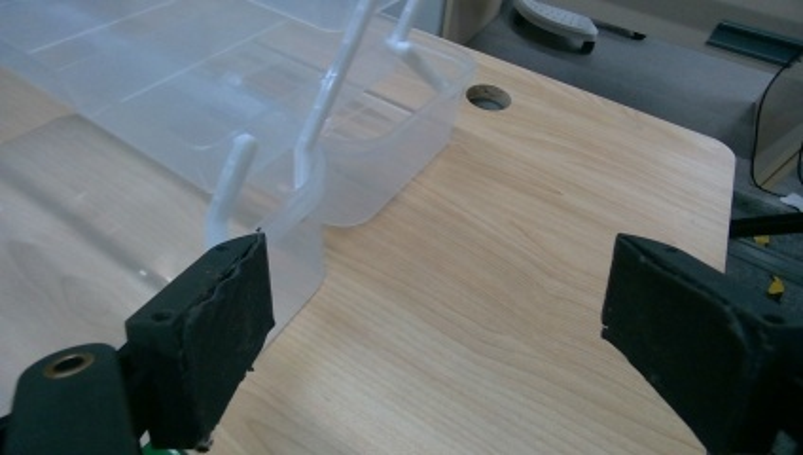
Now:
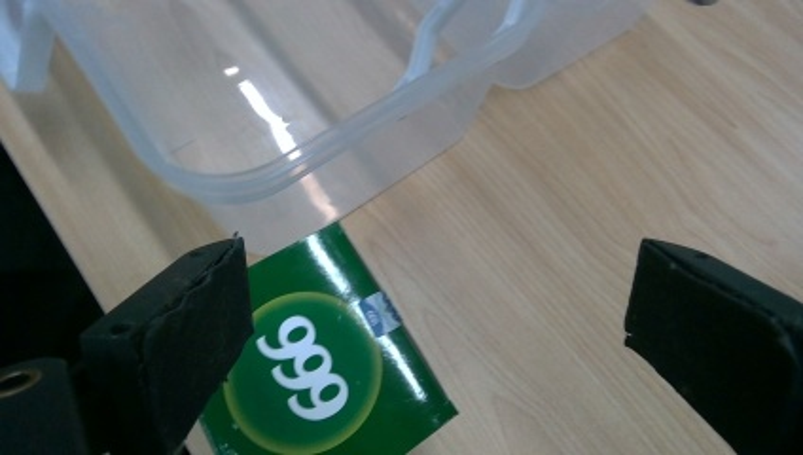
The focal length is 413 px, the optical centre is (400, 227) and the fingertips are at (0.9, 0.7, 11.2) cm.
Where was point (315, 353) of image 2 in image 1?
out of view
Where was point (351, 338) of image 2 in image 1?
out of view
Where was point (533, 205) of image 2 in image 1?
[405, 324]
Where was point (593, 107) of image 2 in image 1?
[436, 215]
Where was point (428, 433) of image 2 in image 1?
out of view
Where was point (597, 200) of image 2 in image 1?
[464, 297]
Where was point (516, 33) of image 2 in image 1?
[311, 188]
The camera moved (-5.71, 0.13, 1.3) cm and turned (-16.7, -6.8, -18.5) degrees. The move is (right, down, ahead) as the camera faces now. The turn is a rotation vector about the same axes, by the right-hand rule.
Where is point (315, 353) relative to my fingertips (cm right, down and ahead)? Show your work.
Same point in image 1: out of view, so can't triangulate
Estimated depth ~ 14.5 cm
Right of the camera = (x - centre x) * depth / focal length = (315 - 400) * 14.5 / 413 = -3.0 cm
Down from the camera = (y - centre y) * depth / focal length = (353 - 227) * 14.5 / 413 = 4.4 cm
Offset = (right, down, depth) - fingertips = (-3.0, 4.4, 14.5) - (0.9, 0.7, 11.2) = (-3.9, 3.7, 3.3) cm
Would closing now pinch that exact spot? no
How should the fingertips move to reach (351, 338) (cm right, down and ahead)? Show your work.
Same point in image 1: out of view, so can't triangulate
Estimated depth ~ 14.8 cm
Right of the camera = (x - centre x) * depth / focal length = (351 - 400) * 14.8 / 413 = -1.8 cm
Down from the camera = (y - centre y) * depth / focal length = (338 - 227) * 14.8 / 413 = 4.0 cm
Offset = (right, down, depth) - fingertips = (-1.8, 4.0, 14.8) - (0.9, 0.7, 11.2) = (-2.7, 3.3, 3.6) cm
Would closing now pinch that exact spot? no
